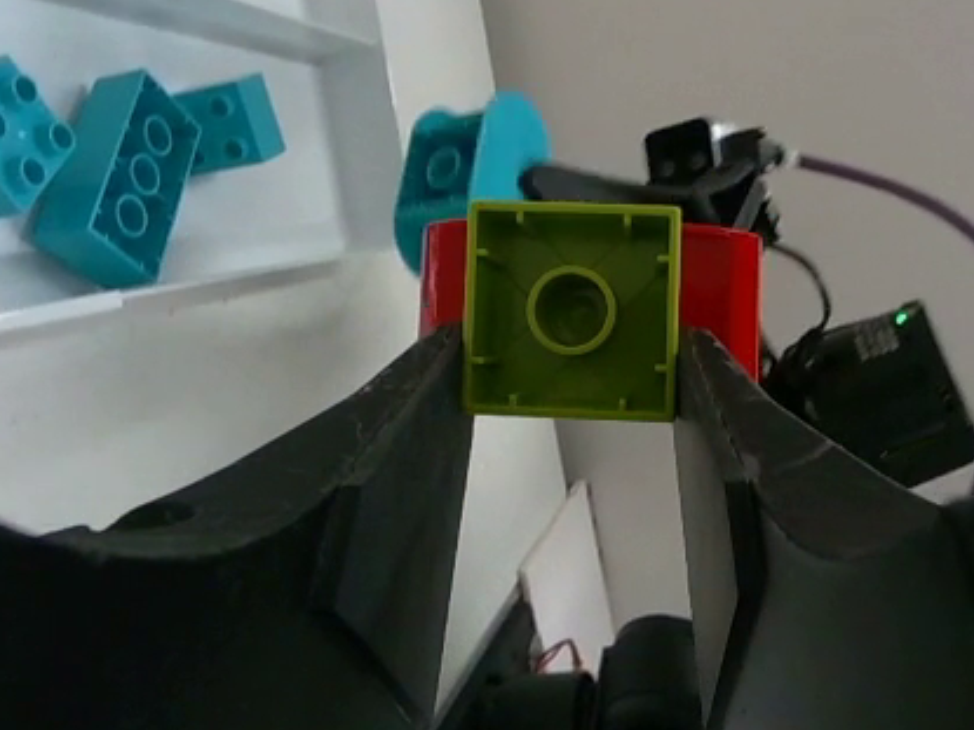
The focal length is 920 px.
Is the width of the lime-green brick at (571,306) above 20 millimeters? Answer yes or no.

yes

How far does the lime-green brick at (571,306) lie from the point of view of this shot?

approx. 5.6 inches

